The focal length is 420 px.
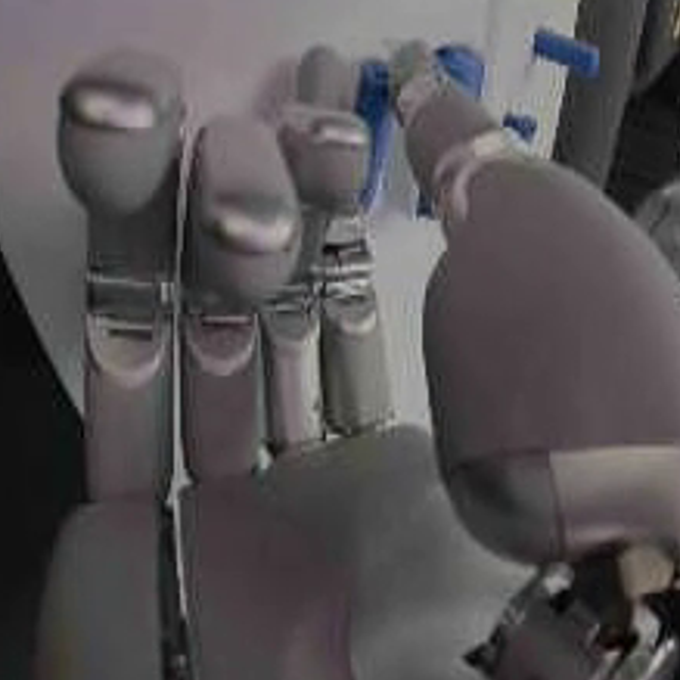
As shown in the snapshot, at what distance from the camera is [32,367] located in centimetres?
11.8

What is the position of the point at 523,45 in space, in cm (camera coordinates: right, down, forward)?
(11.6, -14.5, 21.7)

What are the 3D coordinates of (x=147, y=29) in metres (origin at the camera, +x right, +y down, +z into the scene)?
(-0.054, -0.062, 0.092)

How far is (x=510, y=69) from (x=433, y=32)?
0.281 ft

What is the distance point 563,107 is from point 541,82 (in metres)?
0.095

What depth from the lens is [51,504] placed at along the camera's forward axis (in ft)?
0.486

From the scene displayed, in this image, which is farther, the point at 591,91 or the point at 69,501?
the point at 591,91

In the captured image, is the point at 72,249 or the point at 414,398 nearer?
the point at 72,249

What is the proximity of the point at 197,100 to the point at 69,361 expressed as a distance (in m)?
0.080

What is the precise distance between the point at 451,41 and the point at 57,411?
8.25 inches

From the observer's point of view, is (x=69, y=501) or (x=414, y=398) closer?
(x=69, y=501)

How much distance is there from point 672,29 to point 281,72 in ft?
6.092

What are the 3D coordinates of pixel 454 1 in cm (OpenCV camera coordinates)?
(5.4, -12.6, 16.3)

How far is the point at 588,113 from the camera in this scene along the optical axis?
0.406m

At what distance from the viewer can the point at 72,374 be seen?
0.129 m

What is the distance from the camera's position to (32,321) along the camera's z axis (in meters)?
0.112

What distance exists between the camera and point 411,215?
0.714ft

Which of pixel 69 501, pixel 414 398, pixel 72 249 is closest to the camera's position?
pixel 72 249

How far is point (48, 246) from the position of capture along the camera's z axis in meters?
0.104

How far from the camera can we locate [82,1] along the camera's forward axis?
0.078 meters

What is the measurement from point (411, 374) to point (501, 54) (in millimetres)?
188

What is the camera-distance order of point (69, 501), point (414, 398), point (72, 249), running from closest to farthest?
point (72, 249) < point (69, 501) < point (414, 398)

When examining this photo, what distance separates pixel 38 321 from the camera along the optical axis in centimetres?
11.2
